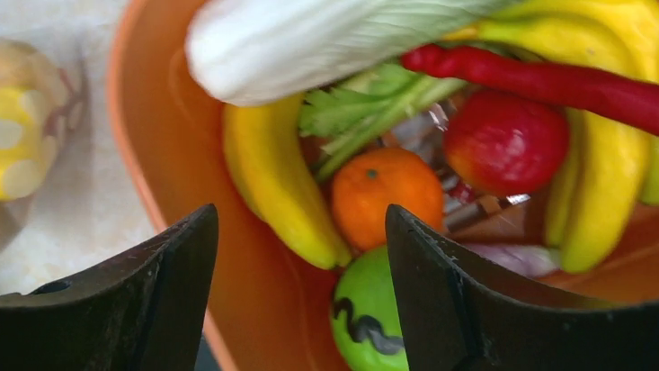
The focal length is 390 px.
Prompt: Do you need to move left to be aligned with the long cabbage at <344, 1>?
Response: no

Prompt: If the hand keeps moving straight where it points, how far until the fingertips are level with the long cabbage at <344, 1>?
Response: 3.4 in more.

